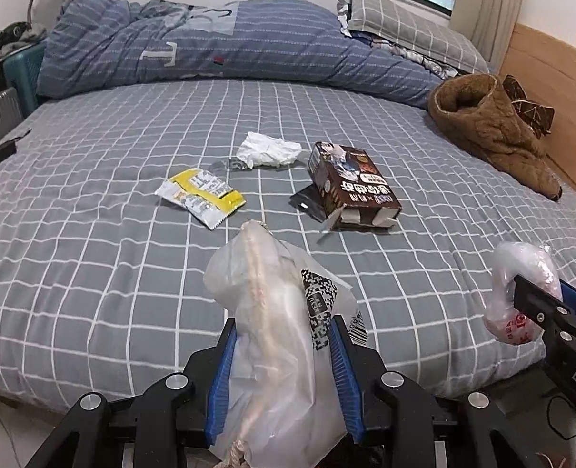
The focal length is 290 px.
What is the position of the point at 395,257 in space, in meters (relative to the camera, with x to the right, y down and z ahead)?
(0.138, 0.028, 0.357)

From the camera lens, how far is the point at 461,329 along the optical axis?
0.294 meters

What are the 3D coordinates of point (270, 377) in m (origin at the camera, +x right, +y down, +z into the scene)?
(-0.006, 0.048, 0.090)

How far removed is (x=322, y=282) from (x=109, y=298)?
0.251 meters

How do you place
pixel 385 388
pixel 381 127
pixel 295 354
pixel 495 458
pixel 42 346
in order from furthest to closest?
1. pixel 381 127
2. pixel 42 346
3. pixel 295 354
4. pixel 385 388
5. pixel 495 458

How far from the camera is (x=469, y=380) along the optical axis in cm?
28.2

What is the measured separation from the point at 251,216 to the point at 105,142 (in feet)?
1.295

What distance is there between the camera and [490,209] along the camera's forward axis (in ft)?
1.621

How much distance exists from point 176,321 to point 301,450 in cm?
20.7

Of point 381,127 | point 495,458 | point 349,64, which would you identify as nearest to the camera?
point 495,458

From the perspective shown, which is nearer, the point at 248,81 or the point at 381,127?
the point at 381,127

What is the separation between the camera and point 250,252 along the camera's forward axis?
11.2cm

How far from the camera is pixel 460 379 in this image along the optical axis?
11.00 inches

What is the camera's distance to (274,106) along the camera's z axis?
72.6 cm

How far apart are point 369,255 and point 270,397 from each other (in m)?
0.292

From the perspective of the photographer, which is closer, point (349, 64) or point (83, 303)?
point (83, 303)

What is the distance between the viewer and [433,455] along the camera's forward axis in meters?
0.044

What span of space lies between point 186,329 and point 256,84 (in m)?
0.842

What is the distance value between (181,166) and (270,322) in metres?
0.414

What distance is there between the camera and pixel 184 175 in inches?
15.97

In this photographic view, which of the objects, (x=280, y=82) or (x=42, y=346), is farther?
(x=280, y=82)

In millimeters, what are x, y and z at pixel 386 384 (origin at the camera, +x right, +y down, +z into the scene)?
(27, 40, 69)

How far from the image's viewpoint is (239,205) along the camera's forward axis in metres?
0.393
